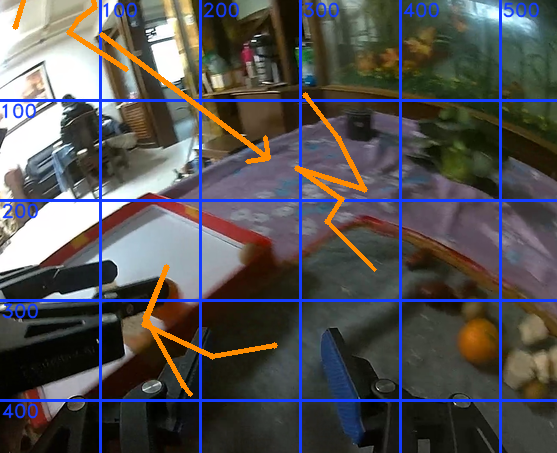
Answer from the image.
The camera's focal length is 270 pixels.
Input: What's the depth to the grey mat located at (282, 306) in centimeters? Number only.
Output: 21.1
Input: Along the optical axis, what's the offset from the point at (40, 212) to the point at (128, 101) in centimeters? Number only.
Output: 81.2
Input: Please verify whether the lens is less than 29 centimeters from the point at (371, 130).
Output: No.
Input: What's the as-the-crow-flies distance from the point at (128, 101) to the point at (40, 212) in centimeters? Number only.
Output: 229.0
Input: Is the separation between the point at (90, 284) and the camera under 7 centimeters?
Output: No.
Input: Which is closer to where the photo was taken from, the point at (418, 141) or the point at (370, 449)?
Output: point at (370, 449)
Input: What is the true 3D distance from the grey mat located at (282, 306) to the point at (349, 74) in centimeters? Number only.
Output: 147.4
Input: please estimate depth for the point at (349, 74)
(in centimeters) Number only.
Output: 128.6
